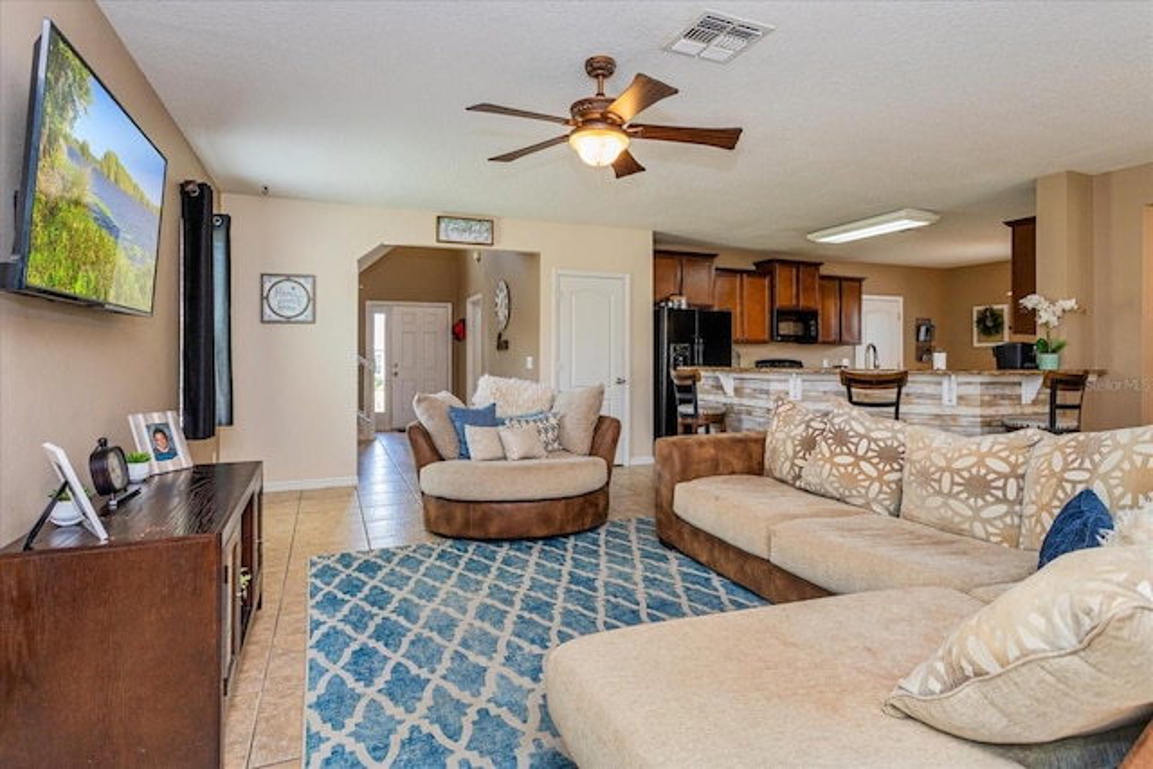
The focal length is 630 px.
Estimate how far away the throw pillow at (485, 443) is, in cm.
390.6
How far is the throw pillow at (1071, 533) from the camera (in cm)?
151.8
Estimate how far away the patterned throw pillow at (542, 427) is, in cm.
421.9
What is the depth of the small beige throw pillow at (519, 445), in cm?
394.7
